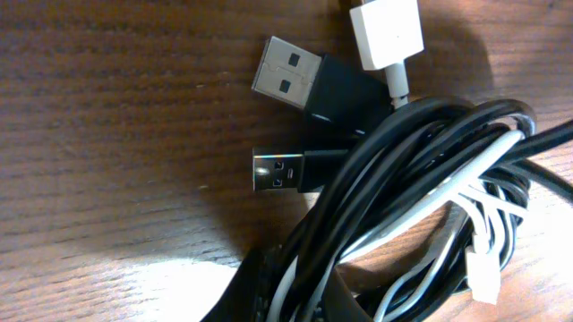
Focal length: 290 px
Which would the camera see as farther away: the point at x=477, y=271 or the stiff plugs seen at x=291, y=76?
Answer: the point at x=477, y=271
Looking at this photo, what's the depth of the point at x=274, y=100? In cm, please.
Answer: 7.2 centimetres
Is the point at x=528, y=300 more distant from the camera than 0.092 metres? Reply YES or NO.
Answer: YES
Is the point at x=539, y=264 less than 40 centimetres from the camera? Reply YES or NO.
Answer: YES
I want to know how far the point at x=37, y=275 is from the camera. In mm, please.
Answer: 72 millimetres
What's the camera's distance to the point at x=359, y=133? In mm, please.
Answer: 80 millimetres
